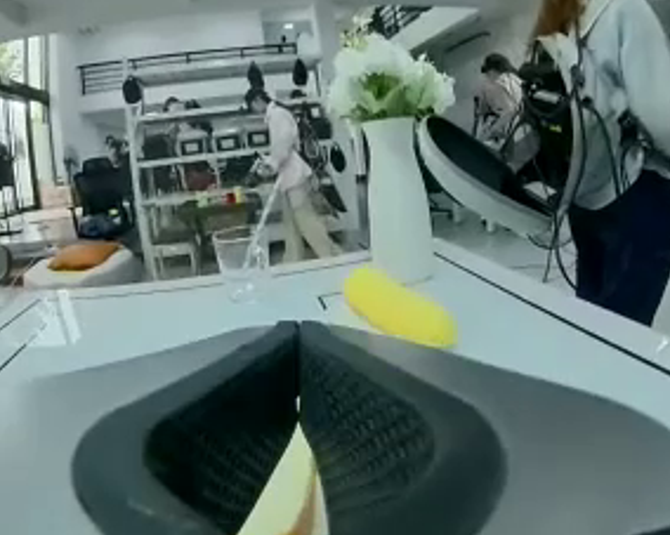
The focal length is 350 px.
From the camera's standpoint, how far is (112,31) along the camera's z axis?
4.40 m

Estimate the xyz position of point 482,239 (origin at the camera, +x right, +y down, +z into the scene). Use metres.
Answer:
(1.372, -0.215, 3.276)

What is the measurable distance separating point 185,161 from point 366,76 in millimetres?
3085

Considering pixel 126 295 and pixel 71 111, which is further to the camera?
pixel 71 111

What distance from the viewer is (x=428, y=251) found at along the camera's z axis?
51.6 cm

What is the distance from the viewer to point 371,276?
0.44 m

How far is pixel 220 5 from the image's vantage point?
118.50 inches

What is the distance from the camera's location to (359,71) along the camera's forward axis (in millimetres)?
388

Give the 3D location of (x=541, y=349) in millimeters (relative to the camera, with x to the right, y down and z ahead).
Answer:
(200, 89, 342)

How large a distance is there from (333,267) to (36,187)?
7.22 meters

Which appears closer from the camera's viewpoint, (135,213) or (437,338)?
(437,338)

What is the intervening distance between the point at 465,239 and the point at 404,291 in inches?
125.58

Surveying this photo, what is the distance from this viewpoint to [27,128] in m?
4.82

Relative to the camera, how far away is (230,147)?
3.21m

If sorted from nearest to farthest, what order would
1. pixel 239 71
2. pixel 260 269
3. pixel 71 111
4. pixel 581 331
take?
pixel 581 331, pixel 260 269, pixel 239 71, pixel 71 111

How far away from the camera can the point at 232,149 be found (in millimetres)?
3160

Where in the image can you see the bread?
(274,512)

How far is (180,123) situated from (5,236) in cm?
315.2
